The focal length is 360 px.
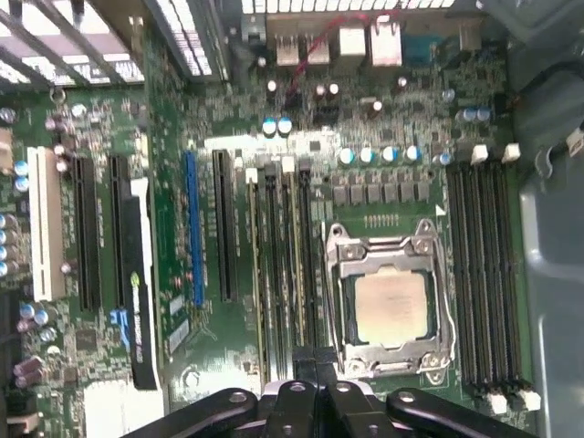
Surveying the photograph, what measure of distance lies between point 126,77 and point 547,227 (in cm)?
26.4

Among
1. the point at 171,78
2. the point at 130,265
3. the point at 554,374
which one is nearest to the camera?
the point at 130,265

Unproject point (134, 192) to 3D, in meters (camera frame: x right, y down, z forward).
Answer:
(-0.065, -0.013, 0.151)

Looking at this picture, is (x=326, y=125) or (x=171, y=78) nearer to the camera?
(x=171, y=78)

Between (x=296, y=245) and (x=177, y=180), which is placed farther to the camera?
(x=296, y=245)

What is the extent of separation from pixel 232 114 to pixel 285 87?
0.037 m

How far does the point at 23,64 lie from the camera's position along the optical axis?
0.608ft

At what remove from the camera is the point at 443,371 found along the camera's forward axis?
0.222 meters

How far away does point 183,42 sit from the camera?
17.3 cm

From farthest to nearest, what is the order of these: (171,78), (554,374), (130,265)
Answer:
(554,374)
(171,78)
(130,265)

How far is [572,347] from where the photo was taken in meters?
0.199

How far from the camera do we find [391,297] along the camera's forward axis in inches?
8.50

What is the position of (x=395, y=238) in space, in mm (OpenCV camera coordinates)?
(64, 9, 220)

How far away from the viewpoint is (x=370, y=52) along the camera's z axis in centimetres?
20.0

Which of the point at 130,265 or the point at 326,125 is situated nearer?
the point at 130,265

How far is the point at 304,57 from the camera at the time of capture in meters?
0.212

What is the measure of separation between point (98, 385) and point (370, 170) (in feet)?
0.672

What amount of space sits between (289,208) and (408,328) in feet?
0.331

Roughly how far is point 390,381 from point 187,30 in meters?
0.222

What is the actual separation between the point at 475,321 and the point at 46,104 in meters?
0.294

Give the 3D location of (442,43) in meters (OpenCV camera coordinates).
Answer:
(0.094, -0.112, 0.221)

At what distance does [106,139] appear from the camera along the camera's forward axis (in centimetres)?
21.7

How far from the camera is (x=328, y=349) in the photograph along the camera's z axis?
149 mm
